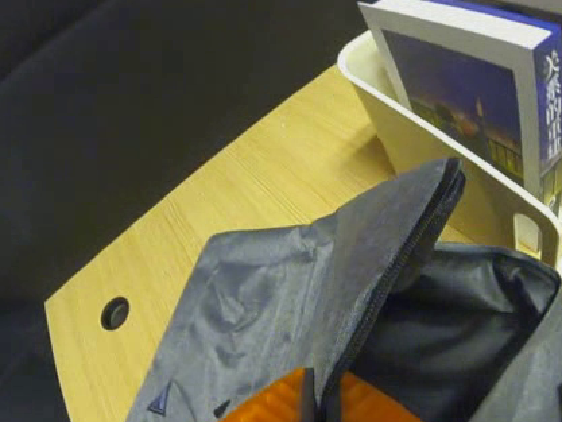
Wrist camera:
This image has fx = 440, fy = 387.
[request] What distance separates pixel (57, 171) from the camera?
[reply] roughly 0.550 meters
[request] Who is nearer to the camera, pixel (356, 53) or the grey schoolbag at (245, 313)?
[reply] pixel (356, 53)
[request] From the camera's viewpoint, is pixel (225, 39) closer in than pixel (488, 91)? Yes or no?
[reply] no
